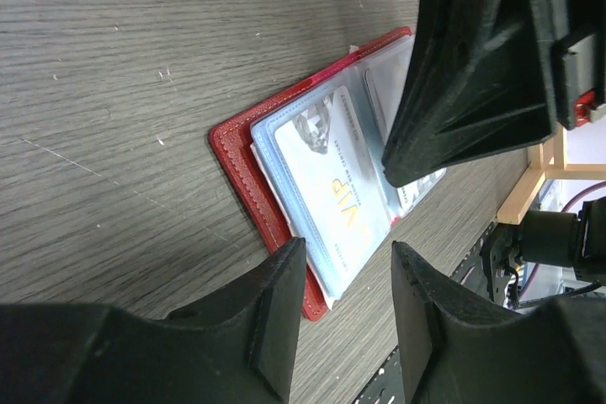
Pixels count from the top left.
the tucked VIP card at 320,140 along-axis offset from the fingertips: 4.7 cm
the tucked VIP card at 320,140 left/right of gripper: left
range to the red card holder at 231,136: 13.8 cm
